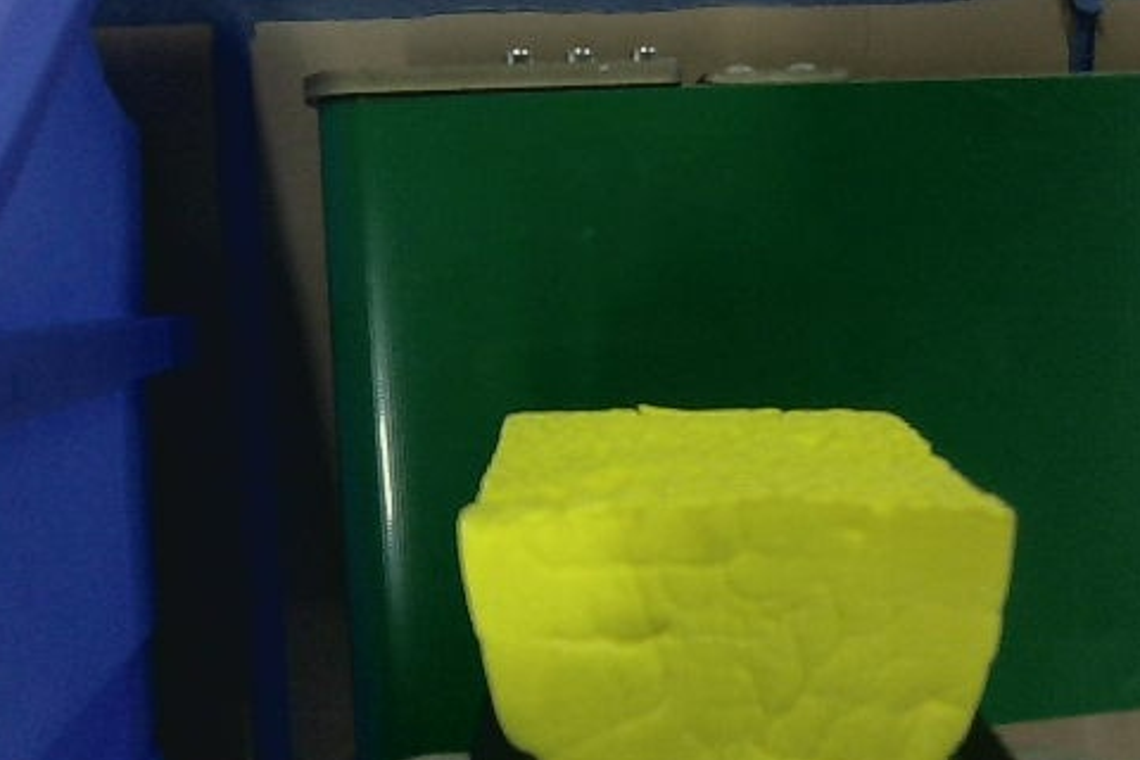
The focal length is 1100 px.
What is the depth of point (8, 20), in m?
0.217
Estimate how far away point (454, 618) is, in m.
0.242
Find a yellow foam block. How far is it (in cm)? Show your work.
Position in the image: (739, 609)
Edges: (480, 640), (996, 640)
Size in the image = 996 - 480 = 516 px
Physical size ≈ 5.7 cm
Distance from the camera = focal length × physical size / size in the image = 1100 × 5.7 / 516 = 12.2 cm
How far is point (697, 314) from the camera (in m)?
0.246
